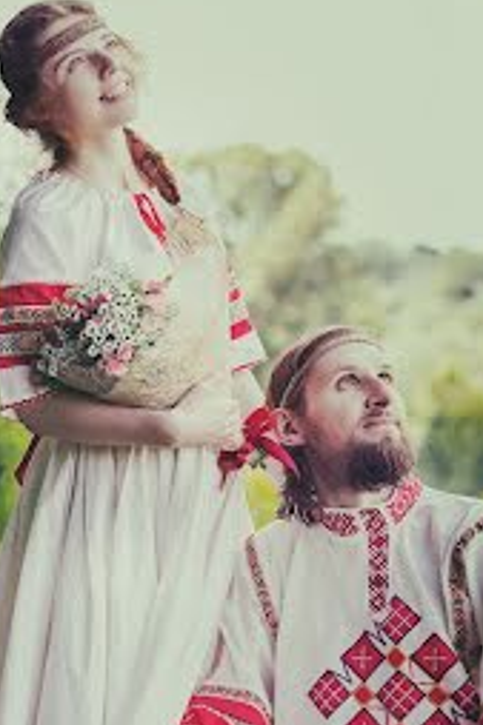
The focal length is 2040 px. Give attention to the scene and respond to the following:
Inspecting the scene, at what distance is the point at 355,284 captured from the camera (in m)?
8.60

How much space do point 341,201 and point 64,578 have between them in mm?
5129

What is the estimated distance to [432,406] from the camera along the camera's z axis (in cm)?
833

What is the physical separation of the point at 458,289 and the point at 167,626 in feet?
18.2

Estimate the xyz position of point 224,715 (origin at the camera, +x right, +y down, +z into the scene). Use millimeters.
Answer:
(-28, 567, 3261)

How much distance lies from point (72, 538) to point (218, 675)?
1.07 feet

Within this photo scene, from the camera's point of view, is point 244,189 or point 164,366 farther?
point 244,189

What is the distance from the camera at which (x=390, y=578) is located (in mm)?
3267

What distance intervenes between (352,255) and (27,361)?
5.27 metres

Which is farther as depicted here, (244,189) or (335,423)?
(244,189)

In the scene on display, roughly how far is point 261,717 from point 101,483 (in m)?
0.46

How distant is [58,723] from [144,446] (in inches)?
18.3

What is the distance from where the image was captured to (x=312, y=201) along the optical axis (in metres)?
8.41

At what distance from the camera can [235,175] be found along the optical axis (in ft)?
28.0

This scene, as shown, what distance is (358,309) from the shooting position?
28.5ft

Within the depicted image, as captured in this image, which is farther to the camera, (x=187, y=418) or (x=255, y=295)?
(x=255, y=295)

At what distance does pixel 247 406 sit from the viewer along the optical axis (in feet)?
11.5

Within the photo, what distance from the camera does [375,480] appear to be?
131 inches

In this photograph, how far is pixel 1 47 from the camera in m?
3.40

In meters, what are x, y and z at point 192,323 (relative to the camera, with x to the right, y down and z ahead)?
(-0.08, -0.06, 3.32)

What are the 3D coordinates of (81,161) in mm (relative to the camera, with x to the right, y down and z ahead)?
(-265, -334, 3419)
